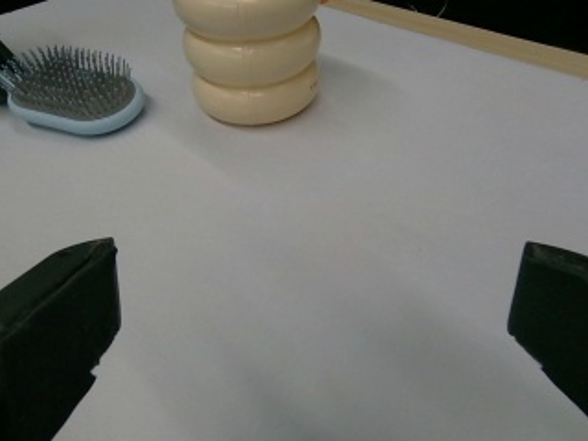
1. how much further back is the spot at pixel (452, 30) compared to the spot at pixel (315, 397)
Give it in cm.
29.0
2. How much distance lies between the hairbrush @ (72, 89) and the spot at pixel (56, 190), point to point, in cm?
9.7
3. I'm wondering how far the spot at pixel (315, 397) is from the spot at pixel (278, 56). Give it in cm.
21.2
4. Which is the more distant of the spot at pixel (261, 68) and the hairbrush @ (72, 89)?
hairbrush @ (72, 89)
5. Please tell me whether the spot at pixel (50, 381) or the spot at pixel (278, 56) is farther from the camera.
spot at pixel (278, 56)
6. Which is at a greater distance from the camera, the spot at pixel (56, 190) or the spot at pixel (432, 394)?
spot at pixel (56, 190)
